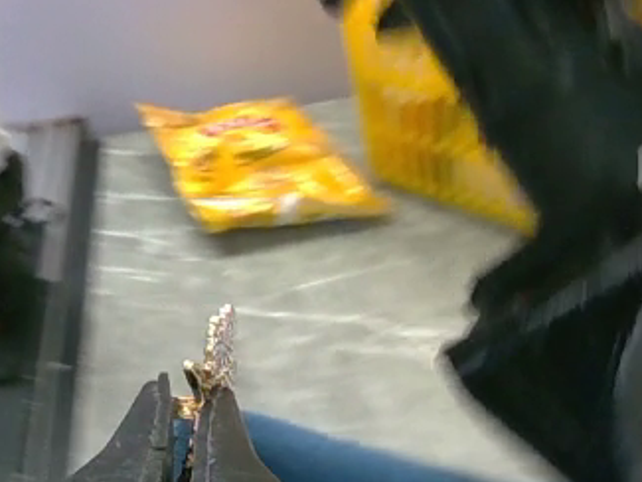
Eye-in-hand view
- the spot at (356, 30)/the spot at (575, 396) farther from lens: the spot at (356, 30)
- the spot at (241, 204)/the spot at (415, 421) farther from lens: the spot at (241, 204)
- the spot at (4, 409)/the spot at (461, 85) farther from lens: the spot at (4, 409)
